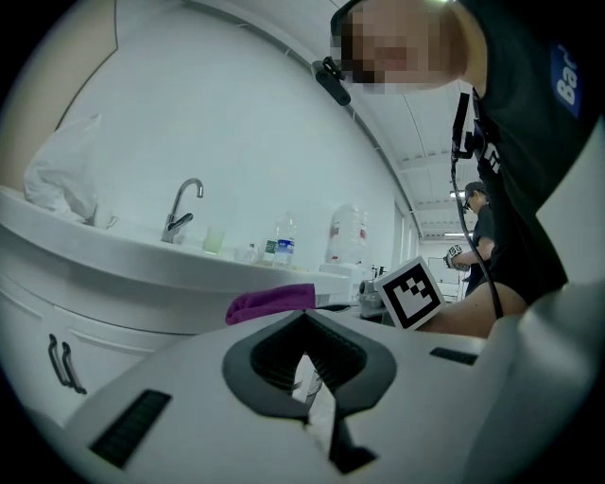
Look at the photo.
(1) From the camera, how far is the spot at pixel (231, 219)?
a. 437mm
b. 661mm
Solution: b
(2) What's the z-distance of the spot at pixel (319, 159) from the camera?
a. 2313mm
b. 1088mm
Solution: b
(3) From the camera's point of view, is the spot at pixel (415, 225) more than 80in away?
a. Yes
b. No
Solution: a
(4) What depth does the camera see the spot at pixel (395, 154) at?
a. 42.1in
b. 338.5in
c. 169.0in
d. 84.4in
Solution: d
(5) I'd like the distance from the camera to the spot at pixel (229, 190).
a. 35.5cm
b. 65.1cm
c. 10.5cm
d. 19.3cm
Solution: b
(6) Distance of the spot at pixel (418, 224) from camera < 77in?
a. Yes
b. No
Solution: b
